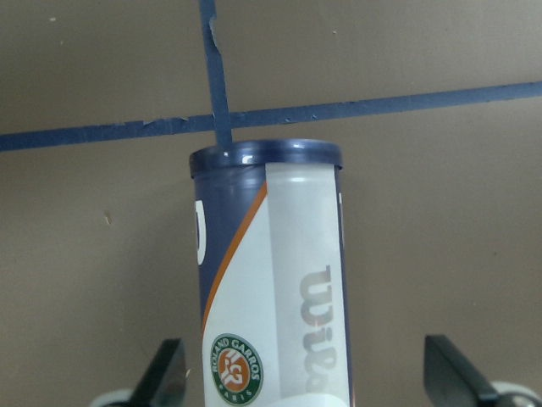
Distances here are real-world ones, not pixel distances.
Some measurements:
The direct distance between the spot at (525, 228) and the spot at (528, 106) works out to 8.2 centimeters.
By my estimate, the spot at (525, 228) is 25.7 centimeters from the camera.
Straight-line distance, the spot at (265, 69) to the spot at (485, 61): 14.7 centimeters.
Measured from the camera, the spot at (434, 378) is 13.6 centimeters away.
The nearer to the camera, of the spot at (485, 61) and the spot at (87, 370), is the spot at (87, 370).
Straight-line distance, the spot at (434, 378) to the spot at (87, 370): 18.8 centimeters.
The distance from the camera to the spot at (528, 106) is 26.2 centimeters.
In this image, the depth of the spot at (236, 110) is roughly 24.0 centimeters.
